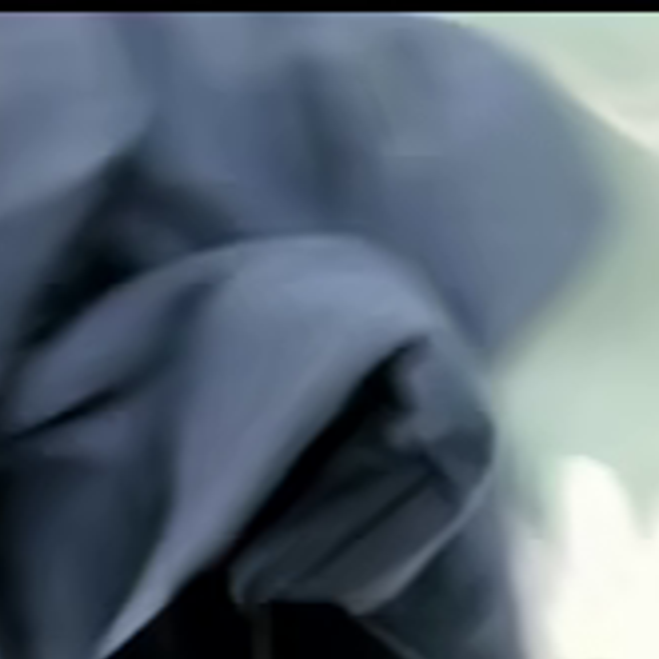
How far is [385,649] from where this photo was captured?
0.141 metres

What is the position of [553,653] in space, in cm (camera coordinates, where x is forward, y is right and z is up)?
(18.6, 4.5, -6.5)

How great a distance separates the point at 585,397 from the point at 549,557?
3.5 centimetres

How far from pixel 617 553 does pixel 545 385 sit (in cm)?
3.4

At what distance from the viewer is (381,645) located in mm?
142

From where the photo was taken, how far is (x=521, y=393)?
174 mm

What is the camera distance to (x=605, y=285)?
16.0 centimetres

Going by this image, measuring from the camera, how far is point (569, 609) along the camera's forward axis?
182 millimetres

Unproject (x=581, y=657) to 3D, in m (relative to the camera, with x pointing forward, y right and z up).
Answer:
(0.184, 0.050, -0.065)

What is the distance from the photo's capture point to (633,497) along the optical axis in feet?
0.547

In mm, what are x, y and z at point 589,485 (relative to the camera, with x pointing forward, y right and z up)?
(171, 47, -29)

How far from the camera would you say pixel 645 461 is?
16.3 centimetres

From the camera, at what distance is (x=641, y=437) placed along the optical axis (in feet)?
0.532

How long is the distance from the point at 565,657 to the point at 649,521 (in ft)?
0.126

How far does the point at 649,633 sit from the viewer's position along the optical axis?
174mm
